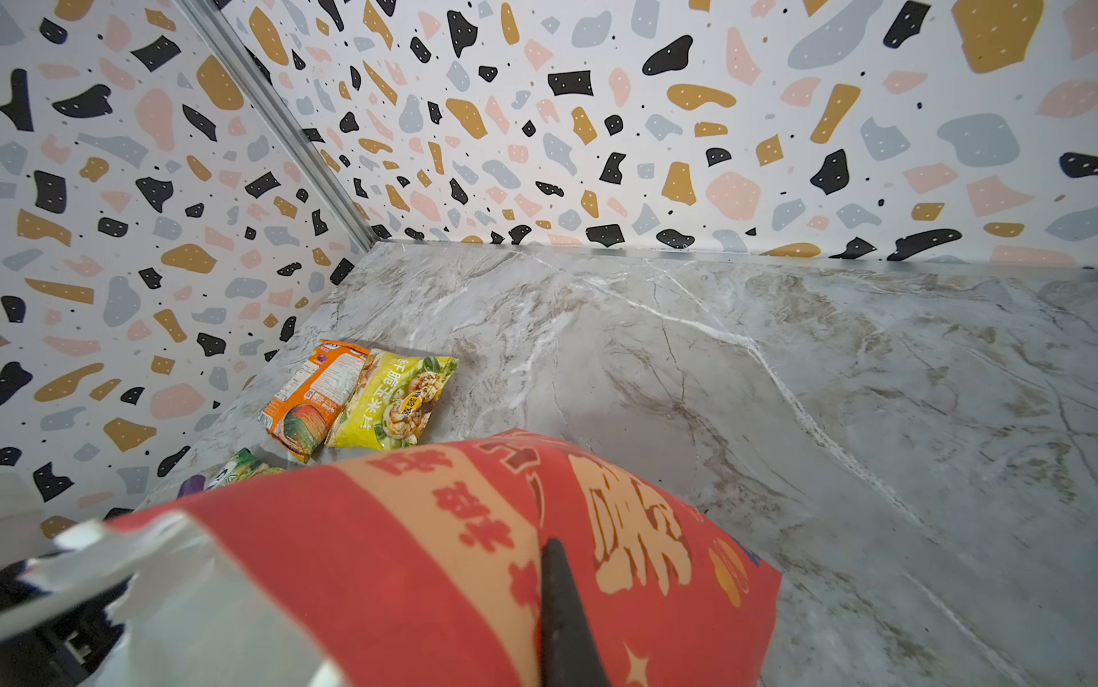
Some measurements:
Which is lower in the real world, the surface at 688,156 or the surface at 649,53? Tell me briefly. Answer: It's the surface at 688,156.
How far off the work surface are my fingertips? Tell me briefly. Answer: I'd estimate 245 mm.
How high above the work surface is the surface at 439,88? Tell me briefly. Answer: Its height is 220 mm.
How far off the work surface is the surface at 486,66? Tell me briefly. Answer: Its height is 229 mm.
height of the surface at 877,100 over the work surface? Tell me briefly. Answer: Its height is 140 mm.
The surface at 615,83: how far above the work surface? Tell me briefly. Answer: It's 187 mm up.
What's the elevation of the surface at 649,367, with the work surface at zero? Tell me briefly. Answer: It's 0 mm up.
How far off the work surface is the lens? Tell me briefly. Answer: The camera is at 344 mm.
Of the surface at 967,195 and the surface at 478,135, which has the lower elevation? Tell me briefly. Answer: It's the surface at 967,195.
